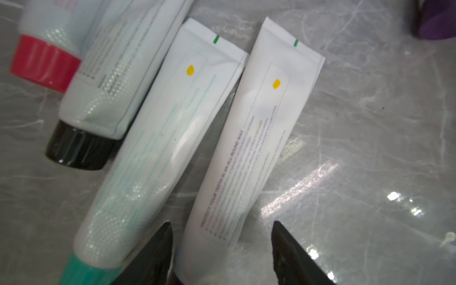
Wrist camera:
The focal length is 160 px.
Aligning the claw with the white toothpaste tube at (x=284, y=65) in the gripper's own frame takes 3.9 centimeters right and 8.2 centimeters up.
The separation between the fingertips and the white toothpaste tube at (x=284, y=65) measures 10.4 centimeters.
